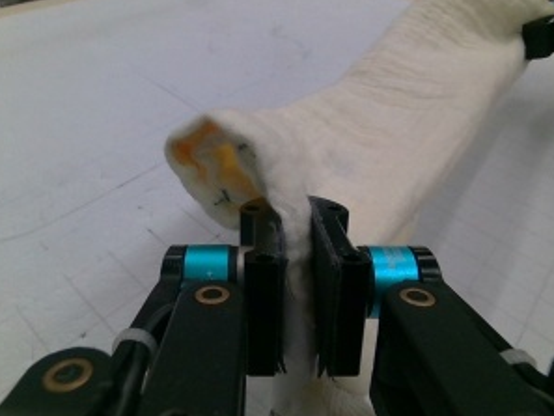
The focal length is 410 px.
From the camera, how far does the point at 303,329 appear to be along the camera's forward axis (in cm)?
9.2

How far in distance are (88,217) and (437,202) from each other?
176 mm

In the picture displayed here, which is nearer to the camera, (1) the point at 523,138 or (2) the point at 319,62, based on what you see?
(1) the point at 523,138

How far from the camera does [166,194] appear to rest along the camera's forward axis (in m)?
0.198

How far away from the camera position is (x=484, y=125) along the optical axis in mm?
284

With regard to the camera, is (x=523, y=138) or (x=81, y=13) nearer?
(x=523, y=138)

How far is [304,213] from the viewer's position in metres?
0.106

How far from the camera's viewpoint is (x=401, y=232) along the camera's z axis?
0.172 meters

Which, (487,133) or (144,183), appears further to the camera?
(487,133)

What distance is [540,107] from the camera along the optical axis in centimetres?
31.6

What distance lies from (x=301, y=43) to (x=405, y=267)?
0.989 feet

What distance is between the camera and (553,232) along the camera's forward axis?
216mm

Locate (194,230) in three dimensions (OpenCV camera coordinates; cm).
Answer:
(-3.8, 1.0, 18.4)

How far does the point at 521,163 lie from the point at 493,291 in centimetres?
11.4

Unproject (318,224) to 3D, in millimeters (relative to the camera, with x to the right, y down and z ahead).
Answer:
(9, 4, 96)

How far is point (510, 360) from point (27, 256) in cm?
17.2

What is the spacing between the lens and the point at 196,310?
6.7 cm
